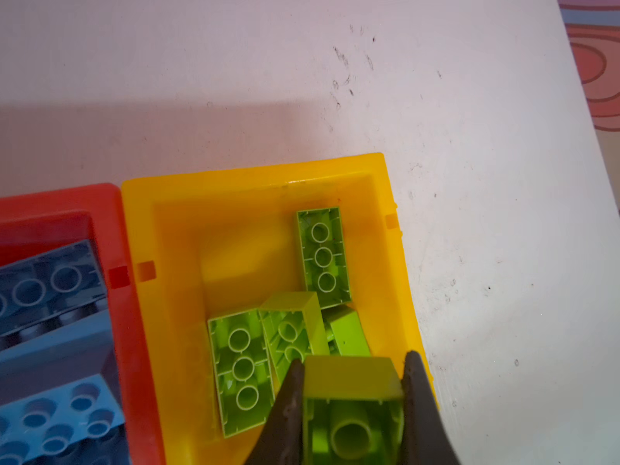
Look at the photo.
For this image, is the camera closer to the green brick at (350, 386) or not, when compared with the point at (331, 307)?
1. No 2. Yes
2
